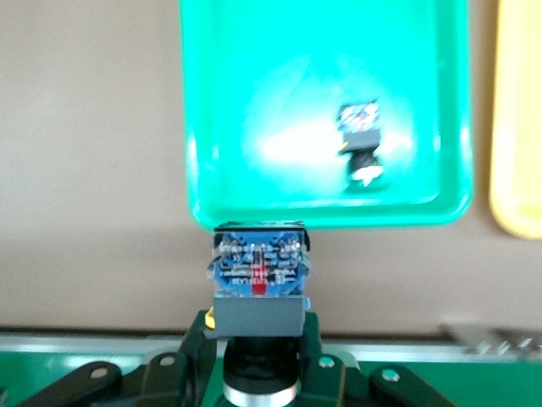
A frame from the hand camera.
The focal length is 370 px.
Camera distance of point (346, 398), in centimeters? 10.5 cm or so.
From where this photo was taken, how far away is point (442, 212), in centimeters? About 31.4 cm.
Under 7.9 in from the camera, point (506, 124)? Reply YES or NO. NO.
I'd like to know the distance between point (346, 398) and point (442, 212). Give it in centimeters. That's roughly 24.9 cm.
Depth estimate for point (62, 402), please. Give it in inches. 3.9 in or so.
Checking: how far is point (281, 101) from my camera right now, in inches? It's roughly 13.7 in from the lens.
